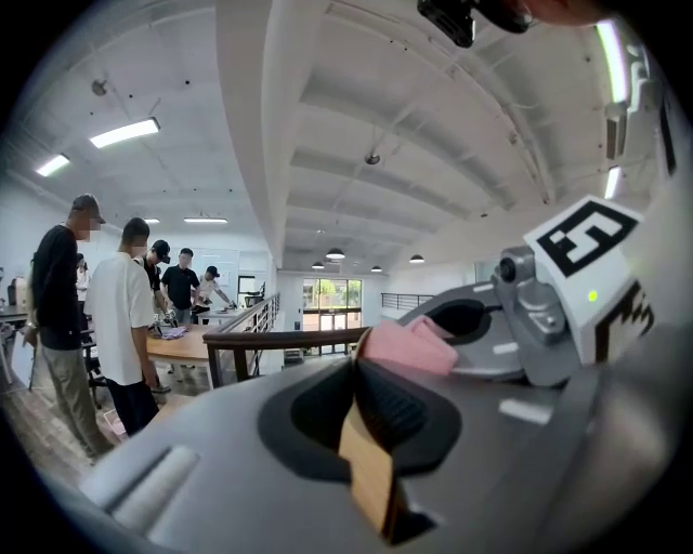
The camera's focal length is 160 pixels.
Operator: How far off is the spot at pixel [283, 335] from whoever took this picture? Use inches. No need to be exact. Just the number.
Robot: 31
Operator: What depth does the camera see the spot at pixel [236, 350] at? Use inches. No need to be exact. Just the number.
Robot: 27
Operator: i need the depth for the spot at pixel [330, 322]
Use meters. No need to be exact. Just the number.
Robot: 8.06
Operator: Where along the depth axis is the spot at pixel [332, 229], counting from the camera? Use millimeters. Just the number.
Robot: 6245
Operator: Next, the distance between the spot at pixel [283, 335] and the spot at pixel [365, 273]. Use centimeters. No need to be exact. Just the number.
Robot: 750
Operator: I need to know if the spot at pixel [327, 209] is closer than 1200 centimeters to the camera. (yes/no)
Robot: yes
